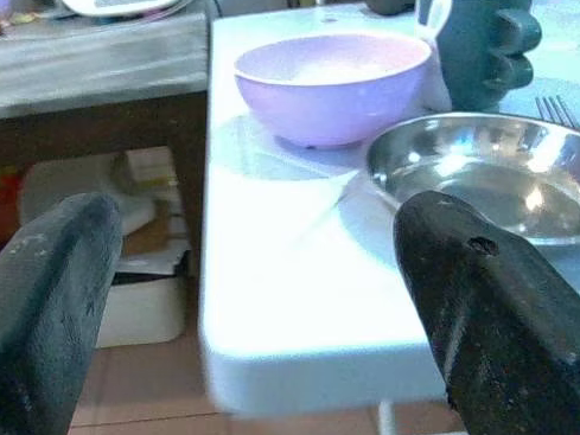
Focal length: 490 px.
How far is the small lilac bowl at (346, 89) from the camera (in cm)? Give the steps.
Actual size ≈ 11.9 cm
Endpoints: (244, 98), (421, 83)
Size in pixels = √((421 − 244)² + (98 − 83)²) = 178 px
Distance = focal length × actual size ÷ size in pixels = 490 × 11.9 ÷ 178 = 32.8 cm
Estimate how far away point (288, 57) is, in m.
0.410
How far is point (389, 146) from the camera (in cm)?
30.2
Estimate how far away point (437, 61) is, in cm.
35.8
